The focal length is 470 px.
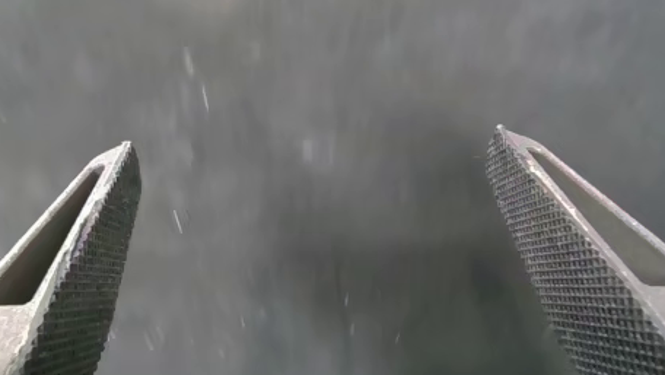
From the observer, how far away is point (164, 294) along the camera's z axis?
21.5 centimetres

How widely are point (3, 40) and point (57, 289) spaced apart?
0.295 meters

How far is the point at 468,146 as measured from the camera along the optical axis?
9.78 inches

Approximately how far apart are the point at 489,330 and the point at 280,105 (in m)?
0.149

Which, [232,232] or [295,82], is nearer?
[232,232]

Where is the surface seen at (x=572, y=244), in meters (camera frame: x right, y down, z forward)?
(0.044, 0.010, 0.093)

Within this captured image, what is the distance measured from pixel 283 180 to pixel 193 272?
0.208 feet

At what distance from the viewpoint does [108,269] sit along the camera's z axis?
0.096m

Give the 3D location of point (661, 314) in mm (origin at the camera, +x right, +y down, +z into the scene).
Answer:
(48, 18, 76)

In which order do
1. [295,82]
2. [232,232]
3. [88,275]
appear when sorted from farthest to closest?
[295,82] → [232,232] → [88,275]

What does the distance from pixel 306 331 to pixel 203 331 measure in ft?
0.152

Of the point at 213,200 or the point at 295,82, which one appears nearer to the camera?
the point at 213,200

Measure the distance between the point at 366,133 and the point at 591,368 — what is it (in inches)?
6.85

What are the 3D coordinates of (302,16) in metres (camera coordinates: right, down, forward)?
(-0.019, -0.106, 0.287)

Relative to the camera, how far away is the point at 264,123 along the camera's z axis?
253 millimetres

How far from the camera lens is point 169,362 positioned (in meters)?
0.202

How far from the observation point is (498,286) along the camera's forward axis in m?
0.220

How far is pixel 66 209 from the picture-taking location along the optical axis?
8.9 cm

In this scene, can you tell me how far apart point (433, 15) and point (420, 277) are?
0.159 metres

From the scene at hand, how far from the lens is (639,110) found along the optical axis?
0.849 ft

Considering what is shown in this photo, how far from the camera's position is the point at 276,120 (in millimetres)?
254

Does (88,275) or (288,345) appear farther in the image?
(288,345)

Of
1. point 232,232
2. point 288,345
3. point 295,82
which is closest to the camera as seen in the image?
point 288,345
